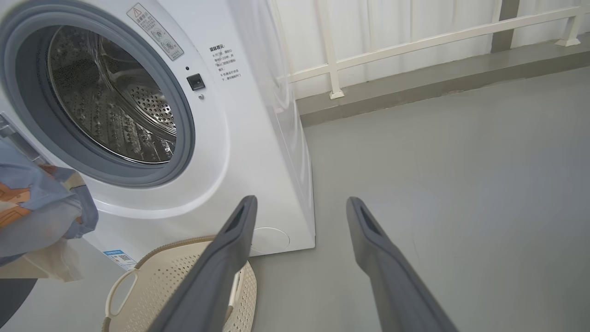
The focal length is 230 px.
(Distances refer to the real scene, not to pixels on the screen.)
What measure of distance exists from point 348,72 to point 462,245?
91.7cm

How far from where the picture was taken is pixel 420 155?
72.2cm

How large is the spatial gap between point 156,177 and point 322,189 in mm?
464

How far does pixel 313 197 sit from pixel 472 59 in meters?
1.073

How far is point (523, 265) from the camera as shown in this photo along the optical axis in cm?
40.1

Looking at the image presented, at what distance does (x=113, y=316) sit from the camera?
438 millimetres

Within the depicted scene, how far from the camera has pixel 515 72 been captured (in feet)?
3.026

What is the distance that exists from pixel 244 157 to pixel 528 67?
1.259 meters

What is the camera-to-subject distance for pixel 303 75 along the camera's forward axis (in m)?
1.055

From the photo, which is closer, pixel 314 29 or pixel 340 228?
pixel 340 228

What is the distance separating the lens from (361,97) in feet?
3.432

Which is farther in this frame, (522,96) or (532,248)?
(522,96)

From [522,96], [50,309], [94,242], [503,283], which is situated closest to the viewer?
[503,283]

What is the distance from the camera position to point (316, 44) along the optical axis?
1010 millimetres

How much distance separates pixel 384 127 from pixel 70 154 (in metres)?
0.960

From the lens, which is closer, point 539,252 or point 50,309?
point 539,252

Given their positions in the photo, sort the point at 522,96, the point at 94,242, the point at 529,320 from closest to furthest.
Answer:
the point at 529,320
the point at 94,242
the point at 522,96

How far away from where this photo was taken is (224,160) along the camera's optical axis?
0.412 m

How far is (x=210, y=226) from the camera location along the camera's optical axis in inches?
20.26

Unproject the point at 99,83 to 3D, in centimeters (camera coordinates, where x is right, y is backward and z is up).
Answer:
(-50.3, -57.3, 21.1)

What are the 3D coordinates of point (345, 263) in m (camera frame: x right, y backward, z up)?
(0.119, -0.515, -0.226)

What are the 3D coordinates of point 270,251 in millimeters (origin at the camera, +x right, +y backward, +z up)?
(-56, -562, -216)

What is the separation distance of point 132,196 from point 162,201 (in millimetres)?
66
